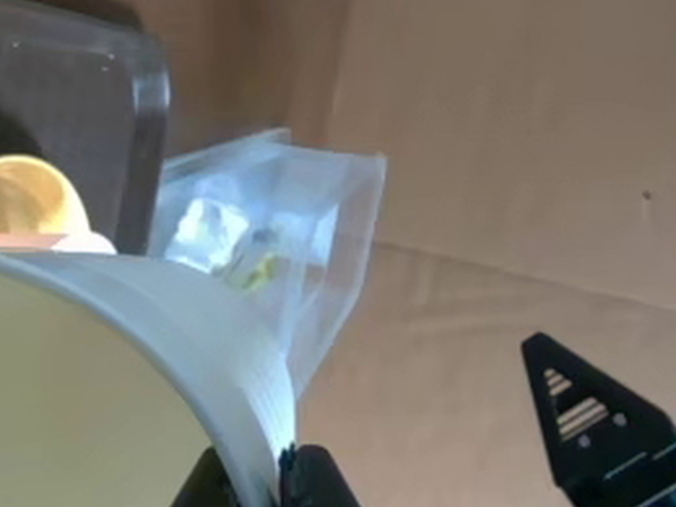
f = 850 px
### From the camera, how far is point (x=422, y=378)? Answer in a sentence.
Measured from the camera, point (x=422, y=378) is 103.7 cm away.

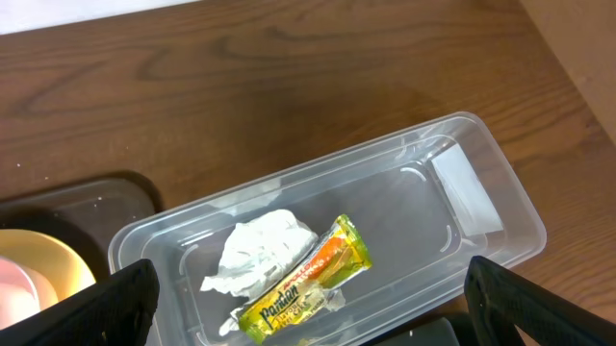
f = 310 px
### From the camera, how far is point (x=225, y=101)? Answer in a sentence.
Measured from the camera, point (x=225, y=101) is 36.9 cm away.

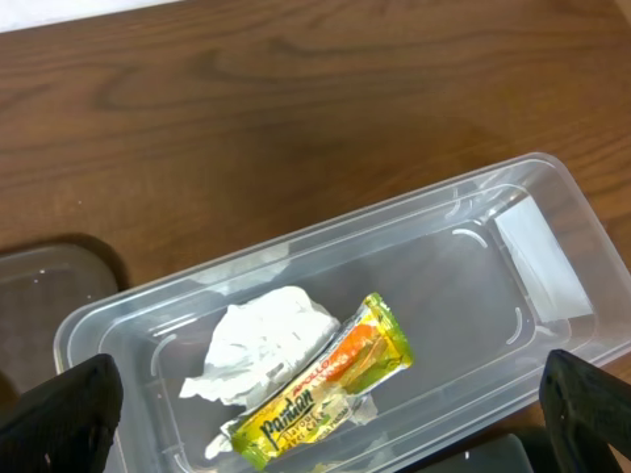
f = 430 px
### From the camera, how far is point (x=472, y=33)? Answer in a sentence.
Measured from the camera, point (x=472, y=33) is 42.5 cm away.

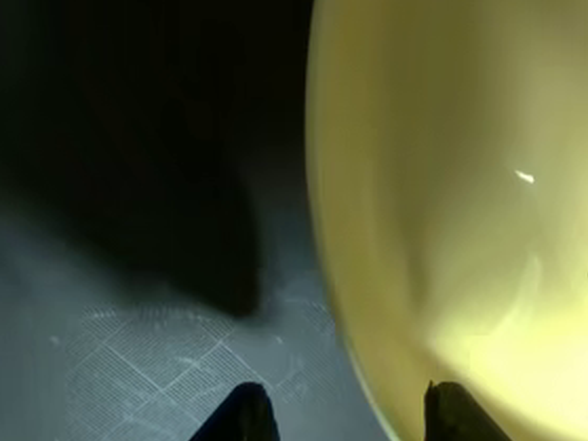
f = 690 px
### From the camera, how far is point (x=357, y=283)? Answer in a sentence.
Measured from the camera, point (x=357, y=283) is 9.8 cm away.

